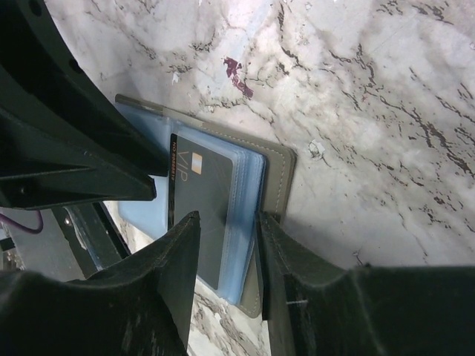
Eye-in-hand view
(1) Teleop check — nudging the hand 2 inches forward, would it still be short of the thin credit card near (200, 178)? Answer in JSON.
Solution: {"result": false}
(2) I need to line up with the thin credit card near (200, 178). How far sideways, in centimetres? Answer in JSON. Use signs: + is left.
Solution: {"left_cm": 1.6}
